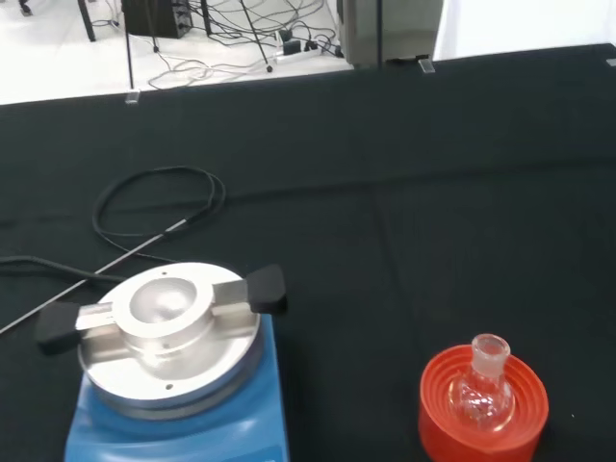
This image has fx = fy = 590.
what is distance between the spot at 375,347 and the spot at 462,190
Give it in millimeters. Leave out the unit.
275

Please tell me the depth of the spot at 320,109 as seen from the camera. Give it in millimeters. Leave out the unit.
919

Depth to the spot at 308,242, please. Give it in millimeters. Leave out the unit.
680

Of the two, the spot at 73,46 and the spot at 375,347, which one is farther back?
spot at 73,46

